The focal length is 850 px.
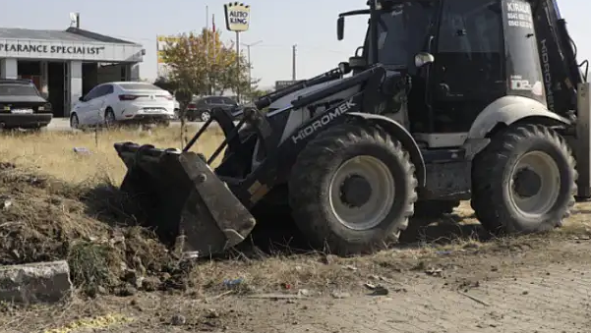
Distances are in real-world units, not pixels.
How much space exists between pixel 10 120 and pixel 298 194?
1479cm

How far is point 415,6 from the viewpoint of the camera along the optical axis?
8965 millimetres

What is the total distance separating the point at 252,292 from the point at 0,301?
1.85 meters

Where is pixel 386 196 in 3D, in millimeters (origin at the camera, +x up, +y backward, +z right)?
(-284, -8059, 850)

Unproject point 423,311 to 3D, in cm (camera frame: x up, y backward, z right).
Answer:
(-102, -610, 89)

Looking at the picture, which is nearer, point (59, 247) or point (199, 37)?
point (59, 247)

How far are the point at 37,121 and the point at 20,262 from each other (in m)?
15.6

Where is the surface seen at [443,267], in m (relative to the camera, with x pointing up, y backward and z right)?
(-0.87, -7.49, 1.27)

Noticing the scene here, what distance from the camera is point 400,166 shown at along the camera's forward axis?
797cm

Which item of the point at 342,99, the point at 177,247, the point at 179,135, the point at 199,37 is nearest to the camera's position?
the point at 177,247

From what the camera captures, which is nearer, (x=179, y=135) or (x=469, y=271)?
(x=469, y=271)

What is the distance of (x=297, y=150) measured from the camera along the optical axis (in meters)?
7.70

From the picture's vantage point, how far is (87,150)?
15594mm

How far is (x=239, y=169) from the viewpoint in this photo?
8337 millimetres

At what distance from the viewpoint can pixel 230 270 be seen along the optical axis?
707 centimetres

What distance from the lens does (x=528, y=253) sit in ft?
27.0

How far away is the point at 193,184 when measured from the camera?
22.8ft

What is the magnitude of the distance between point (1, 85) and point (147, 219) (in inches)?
602

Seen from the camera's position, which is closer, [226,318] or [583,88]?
[226,318]

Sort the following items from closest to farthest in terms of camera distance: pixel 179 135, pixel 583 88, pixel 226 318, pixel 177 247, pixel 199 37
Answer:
pixel 226 318, pixel 177 247, pixel 583 88, pixel 179 135, pixel 199 37

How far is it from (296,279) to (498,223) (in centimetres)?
288

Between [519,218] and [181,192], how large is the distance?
376cm

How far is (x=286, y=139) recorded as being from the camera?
779 centimetres
